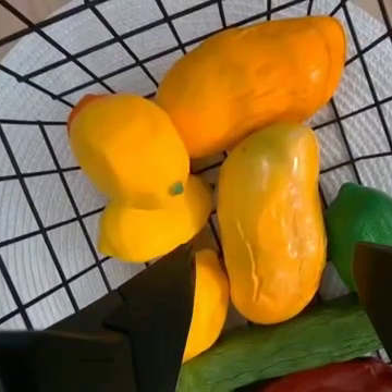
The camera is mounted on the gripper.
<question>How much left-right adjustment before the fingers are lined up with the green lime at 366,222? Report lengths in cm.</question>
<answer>right 5.7</answer>
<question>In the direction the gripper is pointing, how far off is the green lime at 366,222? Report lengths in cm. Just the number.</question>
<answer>8.1</answer>
